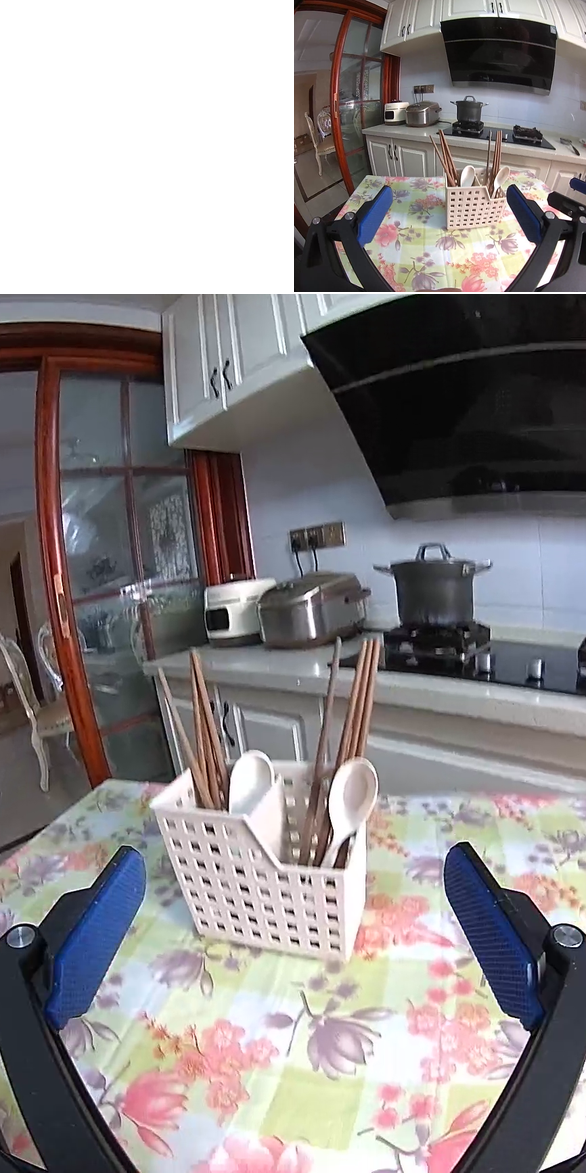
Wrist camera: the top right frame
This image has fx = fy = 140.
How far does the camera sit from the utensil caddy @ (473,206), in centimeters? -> From the lens, the utensil caddy @ (473,206) is about 28.5 cm away.
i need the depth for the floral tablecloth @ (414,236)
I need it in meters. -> The floral tablecloth @ (414,236) lies at roughly 0.297 m from the camera.
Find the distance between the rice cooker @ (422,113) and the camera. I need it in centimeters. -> The rice cooker @ (422,113) is at a depth of 113.3 cm.
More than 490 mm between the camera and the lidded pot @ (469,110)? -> Yes.
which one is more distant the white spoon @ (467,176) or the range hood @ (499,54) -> In this photo, of the white spoon @ (467,176) and the range hood @ (499,54), the more distant one is the range hood.
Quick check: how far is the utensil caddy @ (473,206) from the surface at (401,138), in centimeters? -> The straight-line distance between the utensil caddy @ (473,206) and the surface at (401,138) is 81.5 cm.
